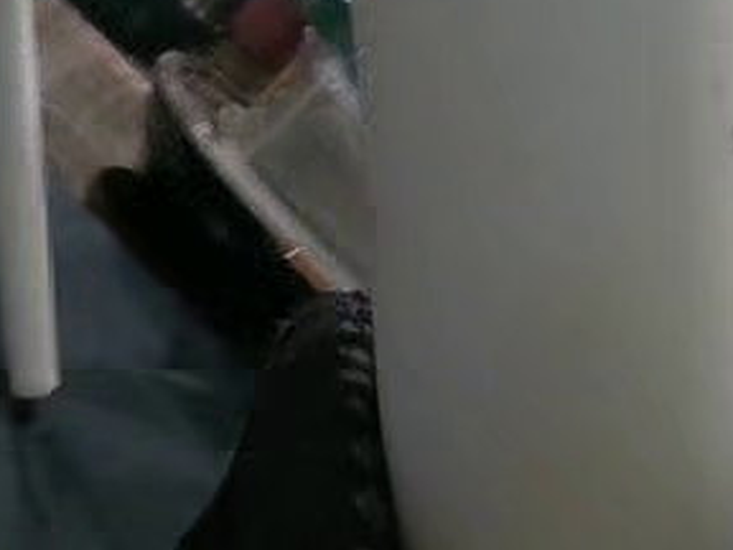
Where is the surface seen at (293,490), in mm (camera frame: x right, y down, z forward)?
(-4, 13, 63)

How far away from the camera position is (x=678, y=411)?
5.9 cm

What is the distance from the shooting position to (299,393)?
0.235 ft

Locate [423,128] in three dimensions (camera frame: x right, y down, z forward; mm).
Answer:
(4, -9, 62)

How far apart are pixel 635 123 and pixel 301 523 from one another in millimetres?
30

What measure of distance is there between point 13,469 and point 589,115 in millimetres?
483

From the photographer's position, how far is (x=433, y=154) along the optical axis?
62 millimetres

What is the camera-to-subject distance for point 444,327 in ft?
0.20

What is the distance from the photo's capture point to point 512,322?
0.06m

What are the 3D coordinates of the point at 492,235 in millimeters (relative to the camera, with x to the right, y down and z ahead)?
(7, -2, 60)

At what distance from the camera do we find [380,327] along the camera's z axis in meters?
0.07

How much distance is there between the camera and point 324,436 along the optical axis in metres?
0.07

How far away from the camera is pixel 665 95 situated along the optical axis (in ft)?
0.19

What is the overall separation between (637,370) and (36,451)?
496mm

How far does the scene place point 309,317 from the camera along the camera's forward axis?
0.266ft
